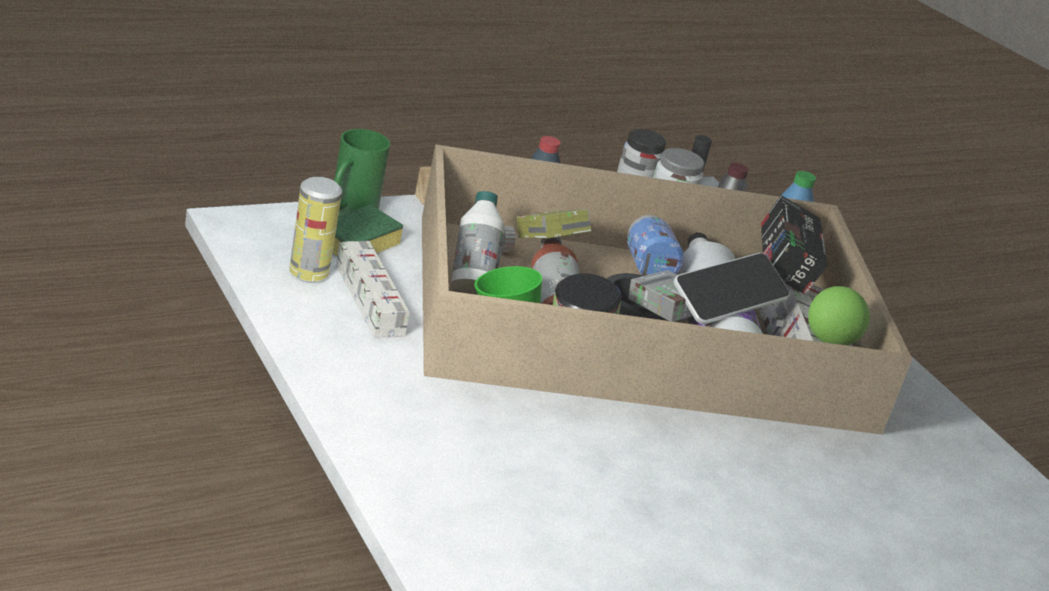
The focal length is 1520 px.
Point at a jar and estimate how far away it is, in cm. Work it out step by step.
Location: (654, 246)
Endpoints: (632, 256), (675, 237)
Size in the image = √((675 - 632)² + (256 - 237)²) = 47 px
Physical size ≈ 6.3 cm
Depth = focal length · physical size / size in the image = 1520 · 6.3 / 47 = 203.7 cm
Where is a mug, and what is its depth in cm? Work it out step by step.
Location: (361, 169)
Endpoints: (354, 209), (367, 129)
Size in the image = √((367 - 354)² + (209 - 129)²) = 81 px
Physical size ≈ 11.7 cm
Depth = focal length · physical size / size in the image = 1520 · 11.7 / 81 = 219.6 cm
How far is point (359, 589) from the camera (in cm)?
251.2
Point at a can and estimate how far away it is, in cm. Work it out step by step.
Location: (588, 293)
Endpoints: (555, 287), (621, 296)
Size in the image = √((621 - 555)² + (296 - 287)²) = 67 px
Physical size ≈ 8.4 cm
Depth = focal length · physical size / size in the image = 1520 · 8.4 / 67 = 190.6 cm
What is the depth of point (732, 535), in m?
1.73
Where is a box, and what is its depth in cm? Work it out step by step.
Location: (553, 224)
Endpoints: (518, 229), (589, 219)
Size in the image = √((589 - 518)² + (229 - 219)²) = 72 px
Physical size ≈ 10.3 cm
Depth = focal length · physical size / size in the image = 1520 · 10.3 / 72 = 217.4 cm
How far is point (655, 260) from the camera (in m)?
2.06
